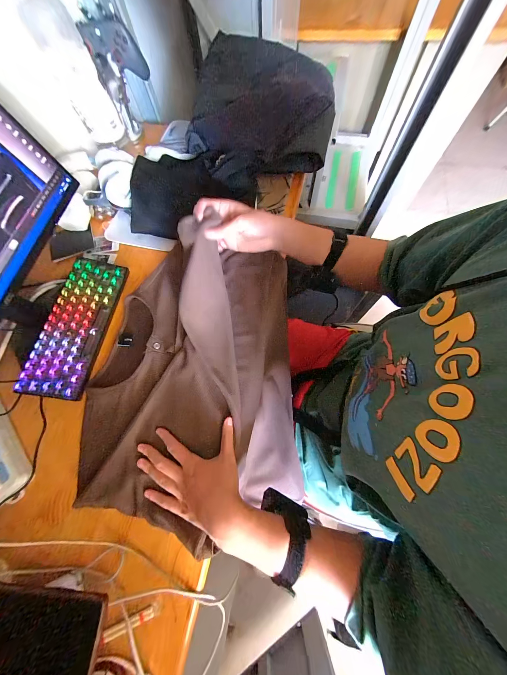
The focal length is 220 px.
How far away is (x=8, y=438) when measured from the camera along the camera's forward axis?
0.391 m

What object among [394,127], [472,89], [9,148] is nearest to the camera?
[9,148]

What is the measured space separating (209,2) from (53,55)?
39.7 centimetres

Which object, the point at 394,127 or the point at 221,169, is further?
the point at 394,127

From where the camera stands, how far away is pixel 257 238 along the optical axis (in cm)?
39.4

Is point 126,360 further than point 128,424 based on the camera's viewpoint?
Yes

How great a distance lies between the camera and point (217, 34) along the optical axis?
23.05 inches

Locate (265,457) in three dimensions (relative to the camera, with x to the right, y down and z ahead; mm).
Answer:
(28, 275, 510)

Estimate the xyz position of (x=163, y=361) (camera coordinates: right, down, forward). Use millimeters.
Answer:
(-172, 46, 426)

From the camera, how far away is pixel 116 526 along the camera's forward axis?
0.345m

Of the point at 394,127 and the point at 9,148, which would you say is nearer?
the point at 9,148

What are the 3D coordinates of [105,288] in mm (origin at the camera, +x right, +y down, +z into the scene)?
(-317, -105, 479)

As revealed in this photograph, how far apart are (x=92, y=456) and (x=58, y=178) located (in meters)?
0.523

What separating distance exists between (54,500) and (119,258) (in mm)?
482

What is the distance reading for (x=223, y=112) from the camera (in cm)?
57.8

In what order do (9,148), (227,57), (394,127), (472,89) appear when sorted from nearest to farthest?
(9,148), (227,57), (472,89), (394,127)

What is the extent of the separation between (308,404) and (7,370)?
631mm

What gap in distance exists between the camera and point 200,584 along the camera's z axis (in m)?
0.331

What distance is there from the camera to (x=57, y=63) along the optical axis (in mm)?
431

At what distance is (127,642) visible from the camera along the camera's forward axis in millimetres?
305

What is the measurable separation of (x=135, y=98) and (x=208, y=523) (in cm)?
108.7

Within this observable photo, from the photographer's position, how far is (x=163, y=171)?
0.561 m

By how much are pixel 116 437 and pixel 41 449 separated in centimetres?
12.1
